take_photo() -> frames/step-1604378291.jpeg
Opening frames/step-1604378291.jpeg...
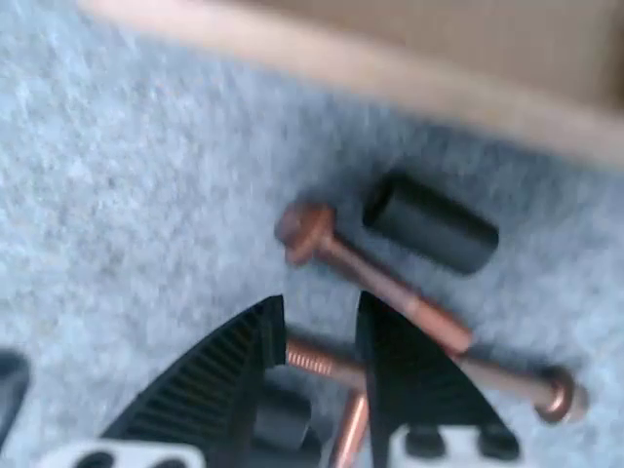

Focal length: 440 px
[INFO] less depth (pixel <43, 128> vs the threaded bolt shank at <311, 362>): Pixel <43, 128>
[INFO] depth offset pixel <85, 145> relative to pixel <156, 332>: -1.1 inches
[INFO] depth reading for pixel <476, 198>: 5.4 inches
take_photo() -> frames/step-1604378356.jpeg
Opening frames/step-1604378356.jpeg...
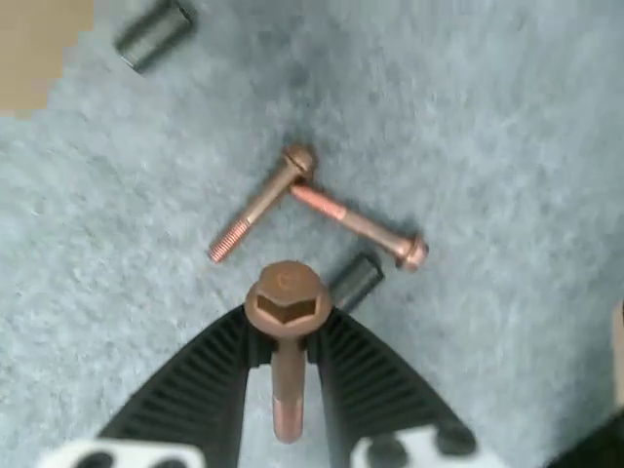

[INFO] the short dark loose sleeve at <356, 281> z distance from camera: 8.3 inches
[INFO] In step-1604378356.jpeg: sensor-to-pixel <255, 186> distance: 8.2 inches
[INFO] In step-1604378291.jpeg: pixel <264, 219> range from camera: 5.4 inches
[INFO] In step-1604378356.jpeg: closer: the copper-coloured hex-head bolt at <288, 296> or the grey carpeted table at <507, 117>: The copper-coloured hex-head bolt
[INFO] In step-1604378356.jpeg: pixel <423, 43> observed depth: 7.5 inches
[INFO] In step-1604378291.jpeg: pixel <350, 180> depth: 5.3 inches
